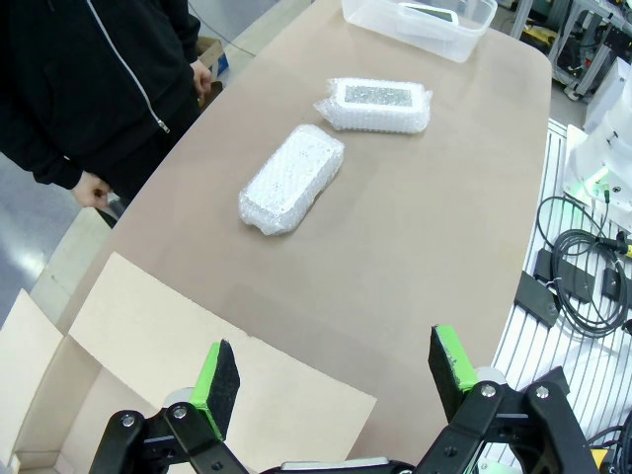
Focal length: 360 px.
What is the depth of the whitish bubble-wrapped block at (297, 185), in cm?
51.3
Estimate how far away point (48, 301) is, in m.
1.410
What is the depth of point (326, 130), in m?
0.575
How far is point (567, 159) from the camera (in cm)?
69.8
